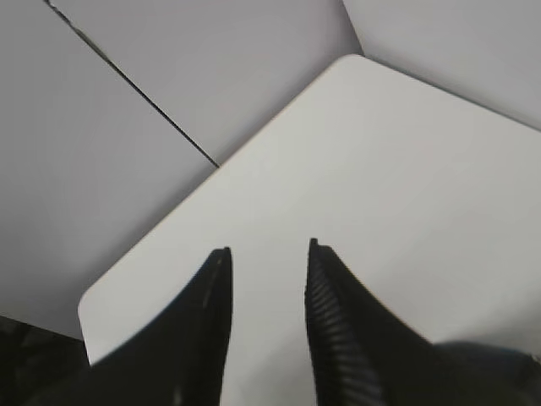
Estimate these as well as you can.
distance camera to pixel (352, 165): 56.2 centimeters
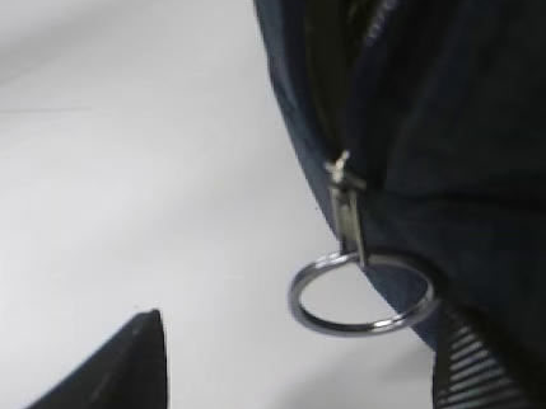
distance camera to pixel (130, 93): 29.4 centimeters
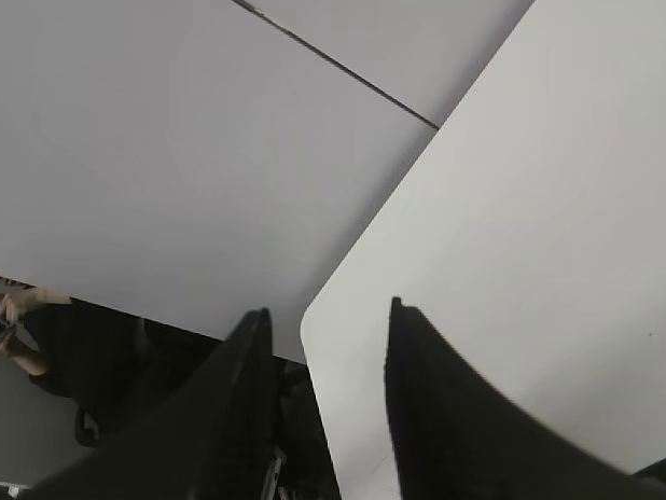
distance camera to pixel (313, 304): 74.0 centimeters
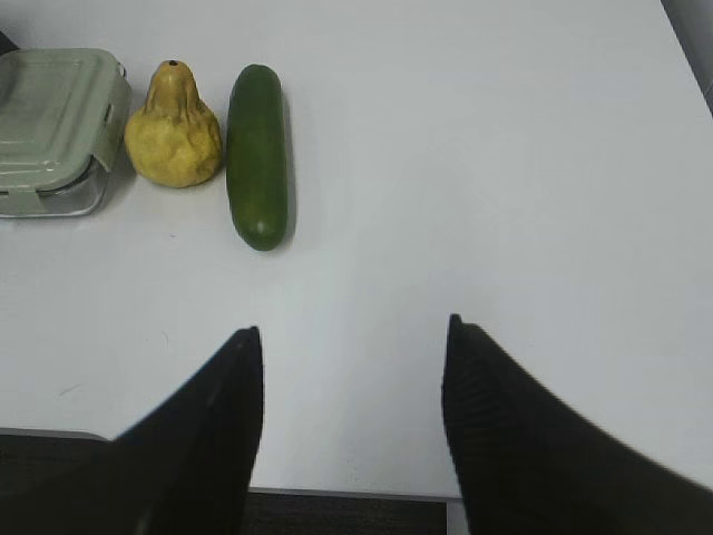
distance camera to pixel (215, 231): 40.5 centimeters
